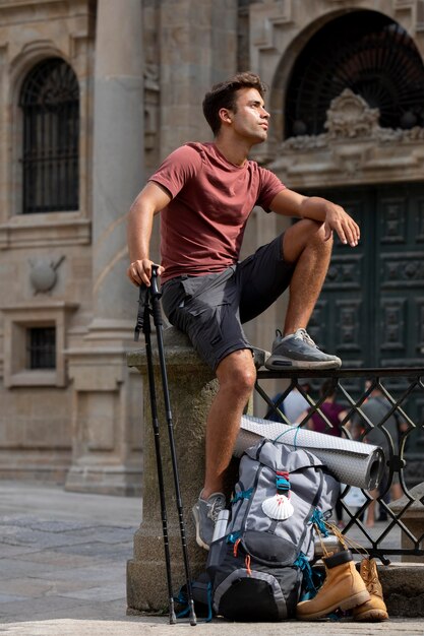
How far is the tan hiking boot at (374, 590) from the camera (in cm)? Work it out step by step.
Opposite edges: (372, 558), (370, 621)
Physical size ~ 27.6 cm
Apparent size = sqrt((372 - 370)**2 + (621 - 558)**2) = 63 px
Focal length ~ 2180 px
Distance from the camera = focal length * physical size / apparent size = 2180 * 27.6 / 63 = 955.0 cm
